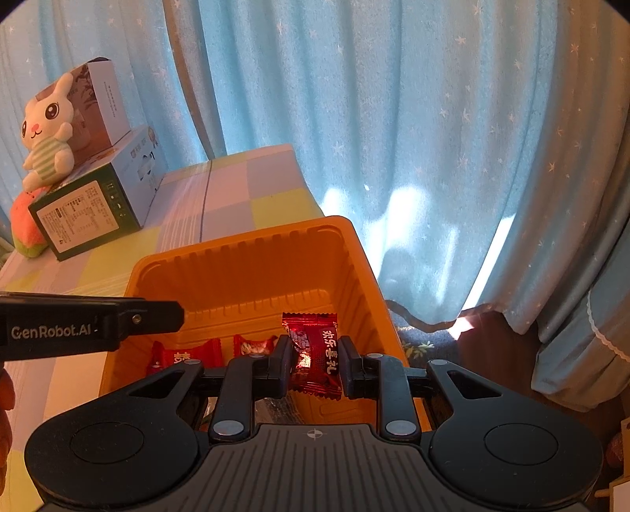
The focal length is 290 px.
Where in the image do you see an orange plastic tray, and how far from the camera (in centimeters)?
(252, 252), 26.7 centimeters

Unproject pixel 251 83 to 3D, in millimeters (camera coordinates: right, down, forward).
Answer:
(-137, -422, 552)

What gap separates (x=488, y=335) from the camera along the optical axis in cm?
102.6

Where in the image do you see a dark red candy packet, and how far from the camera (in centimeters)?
[315, 355], 13.5 centimeters

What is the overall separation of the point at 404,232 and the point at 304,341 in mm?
723

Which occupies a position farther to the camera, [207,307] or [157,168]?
[157,168]

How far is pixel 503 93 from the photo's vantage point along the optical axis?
1.460ft

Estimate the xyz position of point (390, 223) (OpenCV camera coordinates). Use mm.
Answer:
(212, -136, 782)

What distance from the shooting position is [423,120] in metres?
0.57

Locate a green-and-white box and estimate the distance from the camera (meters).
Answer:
(91, 205), 0.361 meters

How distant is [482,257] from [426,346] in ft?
1.39

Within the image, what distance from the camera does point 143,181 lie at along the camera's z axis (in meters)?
0.45

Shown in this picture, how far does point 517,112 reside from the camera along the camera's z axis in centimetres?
45.6

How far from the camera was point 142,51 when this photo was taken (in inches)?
15.92

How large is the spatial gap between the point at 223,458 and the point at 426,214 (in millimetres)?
792

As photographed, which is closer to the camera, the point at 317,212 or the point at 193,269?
the point at 193,269

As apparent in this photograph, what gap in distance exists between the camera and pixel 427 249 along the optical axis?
81.9 centimetres

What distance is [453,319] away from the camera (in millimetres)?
1002

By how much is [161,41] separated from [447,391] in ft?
2.27

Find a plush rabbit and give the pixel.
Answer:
[47, 130]

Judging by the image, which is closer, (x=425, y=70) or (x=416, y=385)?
(x=416, y=385)
